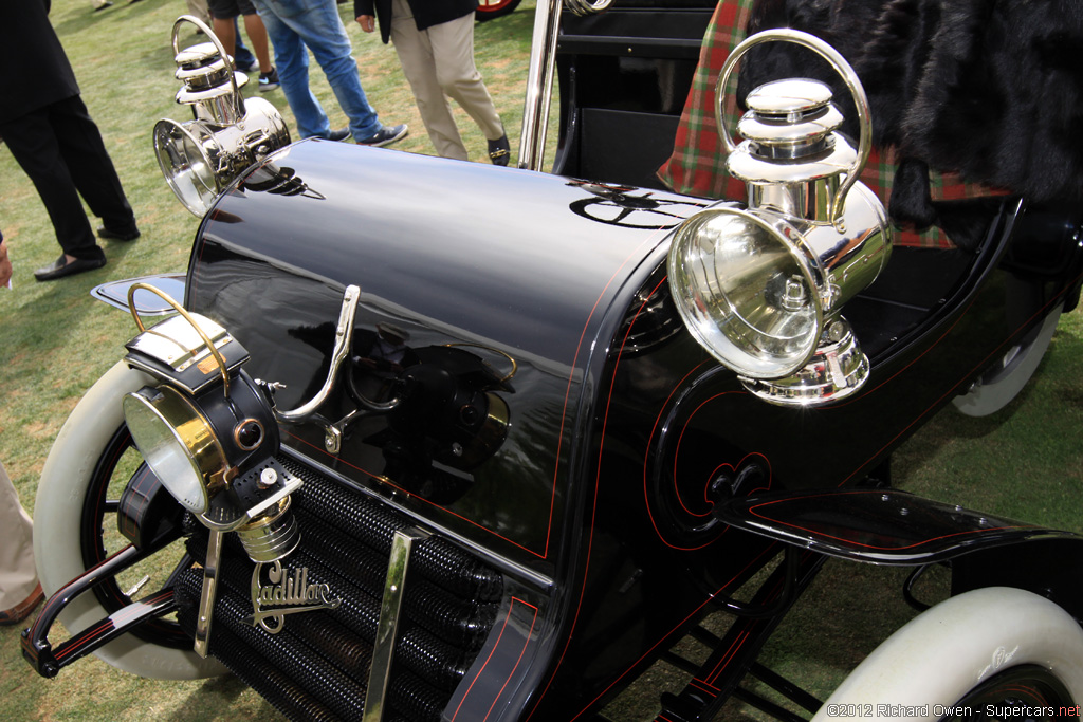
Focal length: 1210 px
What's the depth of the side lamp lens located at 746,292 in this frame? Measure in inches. 39.0 inches.
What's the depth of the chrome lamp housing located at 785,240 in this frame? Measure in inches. 35.9 inches.
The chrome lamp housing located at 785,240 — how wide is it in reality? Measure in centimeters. 17.0 centimeters.
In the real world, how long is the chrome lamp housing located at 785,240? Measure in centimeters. 29.0 centimeters.
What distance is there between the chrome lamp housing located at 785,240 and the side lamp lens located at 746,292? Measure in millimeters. 89 millimeters.
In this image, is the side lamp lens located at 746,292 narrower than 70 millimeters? No.
